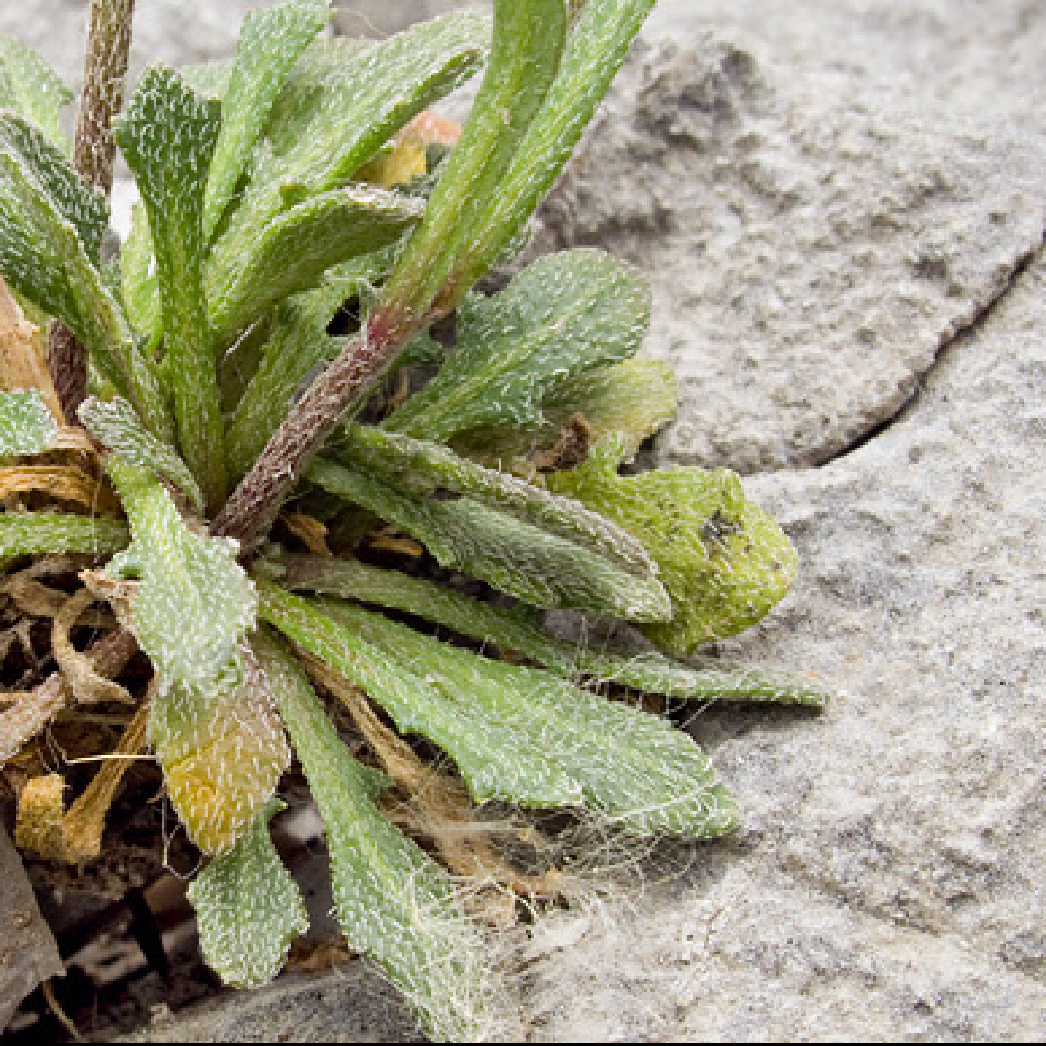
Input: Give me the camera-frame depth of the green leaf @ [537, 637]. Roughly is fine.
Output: 6 inches.
